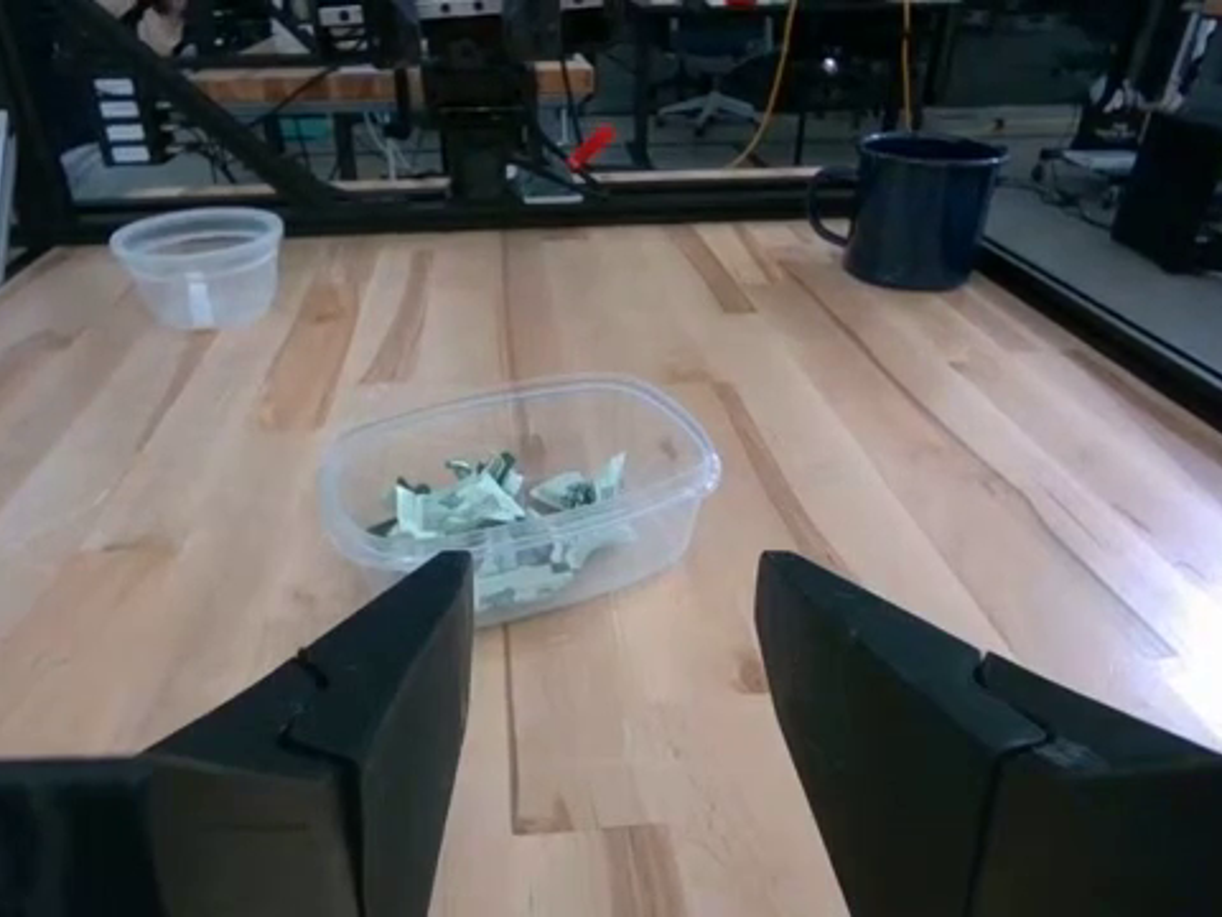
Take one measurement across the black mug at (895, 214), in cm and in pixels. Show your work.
True size ≈ 11.0 cm
Opposite edges: (877, 284), (917, 137)
Size in the image = sqrt((917 - 877)^2 + (284 - 137)^2) = 152 px
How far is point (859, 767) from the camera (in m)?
0.08
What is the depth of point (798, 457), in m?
0.39
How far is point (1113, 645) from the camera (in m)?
0.29
